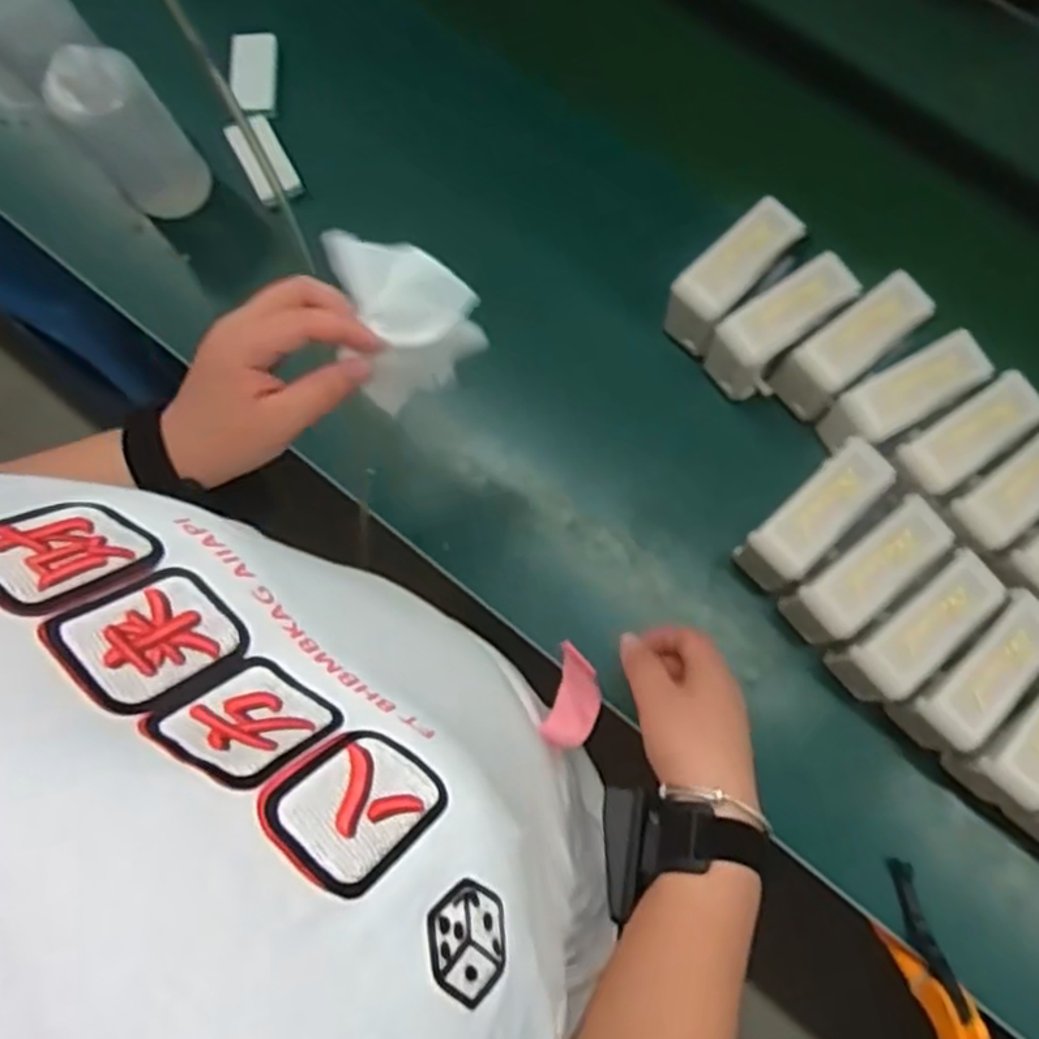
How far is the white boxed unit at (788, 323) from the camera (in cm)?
71.1
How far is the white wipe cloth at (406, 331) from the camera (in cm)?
50.7
